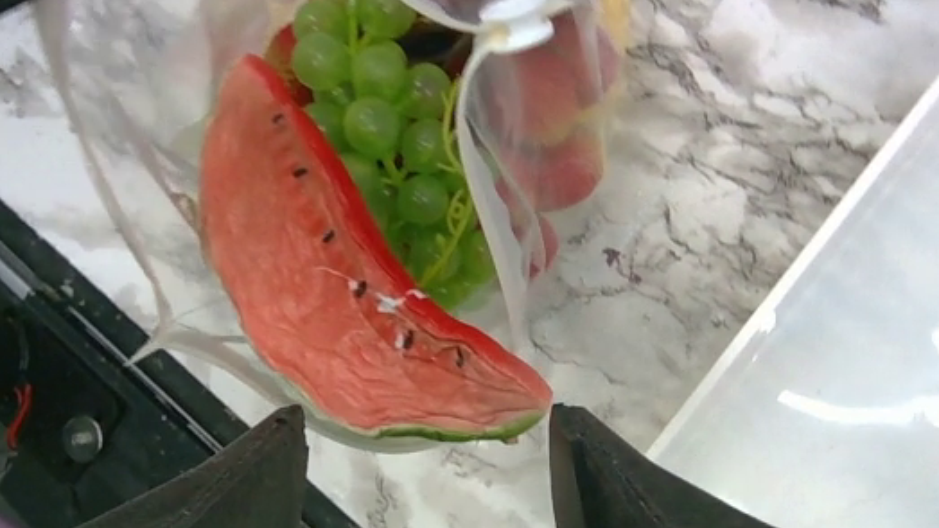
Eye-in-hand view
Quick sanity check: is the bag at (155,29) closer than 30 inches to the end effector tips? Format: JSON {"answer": true}
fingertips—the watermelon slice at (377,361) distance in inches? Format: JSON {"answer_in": 2.7}
